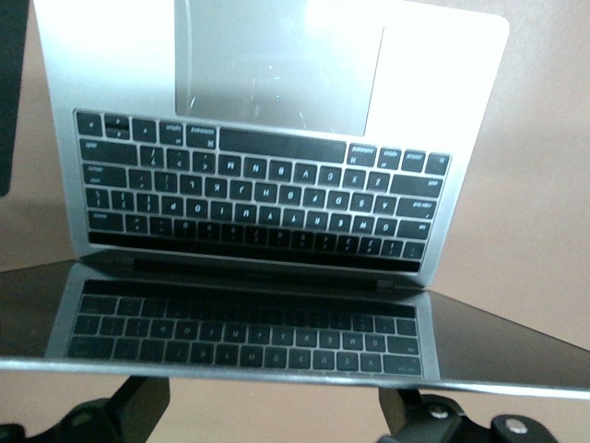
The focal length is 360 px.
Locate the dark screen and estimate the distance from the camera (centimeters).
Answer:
(249,324), 19.4 centimeters

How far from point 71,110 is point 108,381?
10.12 inches

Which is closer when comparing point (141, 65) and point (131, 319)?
point (131, 319)

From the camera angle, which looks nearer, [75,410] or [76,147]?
[75,410]

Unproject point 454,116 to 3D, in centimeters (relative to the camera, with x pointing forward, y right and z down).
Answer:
(25.6, 11.3, -7.8)

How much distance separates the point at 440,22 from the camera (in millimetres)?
232

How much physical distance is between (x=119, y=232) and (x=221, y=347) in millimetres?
167

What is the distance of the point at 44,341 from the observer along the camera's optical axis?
14.8 centimetres

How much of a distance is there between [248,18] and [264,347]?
19.8 cm

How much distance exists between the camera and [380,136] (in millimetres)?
259

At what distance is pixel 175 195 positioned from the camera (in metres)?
0.271

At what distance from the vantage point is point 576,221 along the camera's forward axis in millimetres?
300

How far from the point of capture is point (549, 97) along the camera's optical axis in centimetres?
25.9

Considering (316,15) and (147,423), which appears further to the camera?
(316,15)

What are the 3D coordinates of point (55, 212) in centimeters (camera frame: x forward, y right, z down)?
(27.9, -19.1, -1.0)

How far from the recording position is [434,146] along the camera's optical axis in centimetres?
26.4

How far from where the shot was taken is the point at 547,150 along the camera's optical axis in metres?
0.275

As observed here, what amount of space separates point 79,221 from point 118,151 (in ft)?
0.222
